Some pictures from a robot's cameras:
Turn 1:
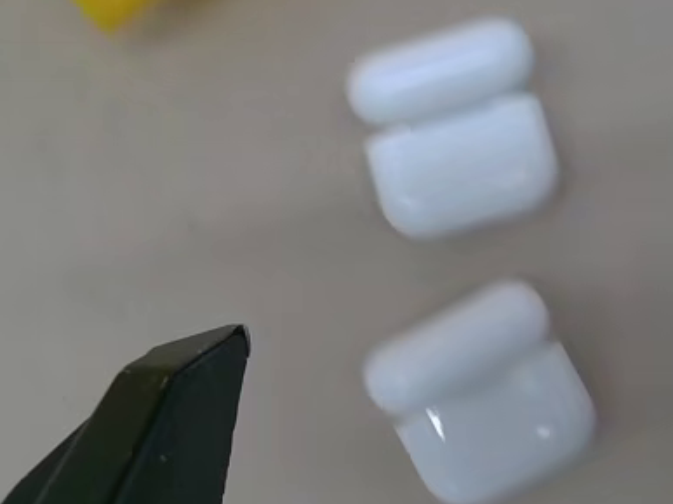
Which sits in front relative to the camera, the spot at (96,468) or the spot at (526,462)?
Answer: spot at (96,468)
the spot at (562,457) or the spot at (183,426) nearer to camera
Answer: spot at (183,426)
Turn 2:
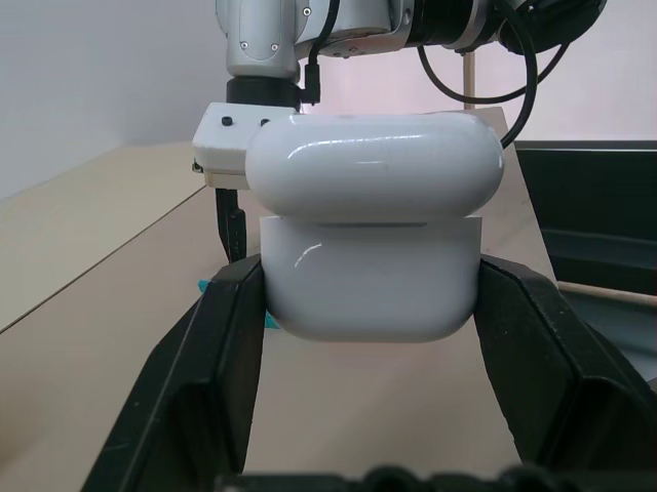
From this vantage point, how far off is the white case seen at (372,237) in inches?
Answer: 3.4
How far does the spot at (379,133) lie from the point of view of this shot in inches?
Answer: 2.9
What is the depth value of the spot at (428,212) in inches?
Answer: 3.0
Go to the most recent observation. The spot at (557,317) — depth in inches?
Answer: 2.6
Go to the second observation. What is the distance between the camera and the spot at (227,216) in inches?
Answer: 11.0
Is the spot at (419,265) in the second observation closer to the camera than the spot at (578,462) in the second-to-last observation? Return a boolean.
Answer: true
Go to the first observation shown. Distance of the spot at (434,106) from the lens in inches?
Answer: 6.7
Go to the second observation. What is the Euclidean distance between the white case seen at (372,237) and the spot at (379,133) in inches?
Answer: 0.9
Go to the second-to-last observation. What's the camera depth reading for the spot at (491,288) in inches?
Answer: 7.1
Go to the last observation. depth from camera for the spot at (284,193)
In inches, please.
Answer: 3.0
